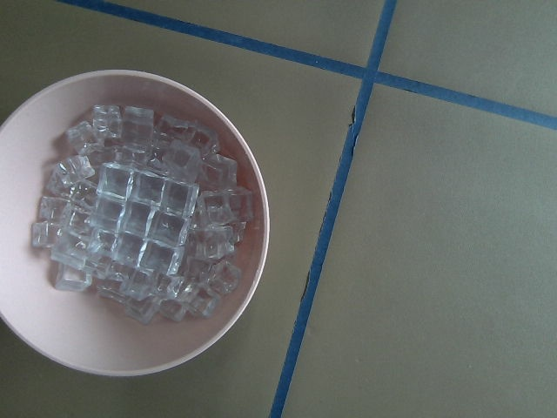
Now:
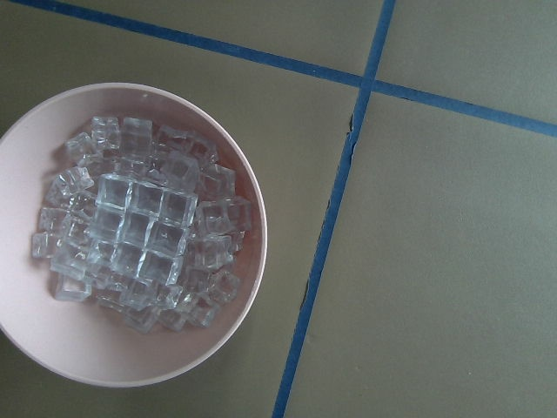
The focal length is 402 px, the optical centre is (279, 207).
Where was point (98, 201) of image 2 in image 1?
[99, 190]
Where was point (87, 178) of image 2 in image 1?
[88, 168]
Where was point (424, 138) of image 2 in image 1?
[426, 130]
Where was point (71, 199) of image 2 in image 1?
[72, 189]
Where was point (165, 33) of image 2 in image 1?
[167, 22]
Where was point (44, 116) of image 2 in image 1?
[45, 103]
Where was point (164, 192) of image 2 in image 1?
[165, 182]
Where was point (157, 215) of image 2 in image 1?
[158, 205]
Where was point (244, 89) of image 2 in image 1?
[246, 79]
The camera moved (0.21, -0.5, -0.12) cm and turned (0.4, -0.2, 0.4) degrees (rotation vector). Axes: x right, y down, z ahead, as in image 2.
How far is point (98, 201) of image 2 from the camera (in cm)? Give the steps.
Same point in image 1: (99, 190)
Lens distortion: small
Corrected for the turn = (99, 190) rotated by (-0.4, 0.2, -0.4) degrees = (101, 194)
Shift in y = 194 − 201 = -7 px, too small to triangulate
Depth by eye ≈ 30.6 cm
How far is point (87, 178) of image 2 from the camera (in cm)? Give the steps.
Same point in image 1: (88, 168)
Lens distortion: small
Corrected for the turn = (88, 168) rotated by (-0.4, 0.2, -0.4) degrees = (90, 172)
Shift in y = 172 − 178 = -6 px, too small to triangulate
Depth by eye ≈ 31.3 cm
